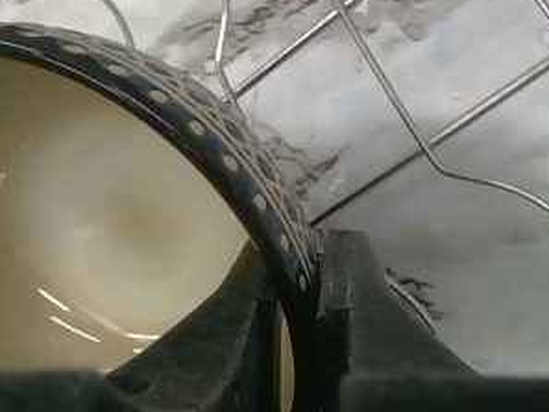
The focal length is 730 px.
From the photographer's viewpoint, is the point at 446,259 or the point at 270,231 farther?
the point at 446,259

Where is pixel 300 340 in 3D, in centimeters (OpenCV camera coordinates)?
(0.4, 2.1, 11.6)

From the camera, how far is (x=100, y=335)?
0.575 ft

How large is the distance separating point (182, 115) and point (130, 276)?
0.072 meters

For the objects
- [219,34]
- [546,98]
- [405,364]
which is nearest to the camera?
[405,364]

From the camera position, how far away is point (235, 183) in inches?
4.38

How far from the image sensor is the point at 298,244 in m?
0.119

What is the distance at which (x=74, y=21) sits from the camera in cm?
29.0

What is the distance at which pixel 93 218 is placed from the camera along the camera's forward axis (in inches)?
6.72

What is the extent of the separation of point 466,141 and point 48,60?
128mm

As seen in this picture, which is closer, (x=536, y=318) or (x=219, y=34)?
(x=536, y=318)

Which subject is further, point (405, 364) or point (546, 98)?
point (546, 98)

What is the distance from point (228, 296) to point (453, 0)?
13.6 cm

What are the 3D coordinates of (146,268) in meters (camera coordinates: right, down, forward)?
(-0.029, 0.014, 0.173)

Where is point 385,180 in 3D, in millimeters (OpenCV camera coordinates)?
(33, -8, 217)

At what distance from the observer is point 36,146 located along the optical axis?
16.1 cm

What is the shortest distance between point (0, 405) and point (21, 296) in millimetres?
145

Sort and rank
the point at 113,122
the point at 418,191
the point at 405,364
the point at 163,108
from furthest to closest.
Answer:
1. the point at 418,191
2. the point at 113,122
3. the point at 163,108
4. the point at 405,364

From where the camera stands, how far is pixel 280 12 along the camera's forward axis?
23.8 cm

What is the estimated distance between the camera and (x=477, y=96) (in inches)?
7.93

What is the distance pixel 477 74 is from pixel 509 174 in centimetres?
3.0

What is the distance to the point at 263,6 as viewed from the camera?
0.242m
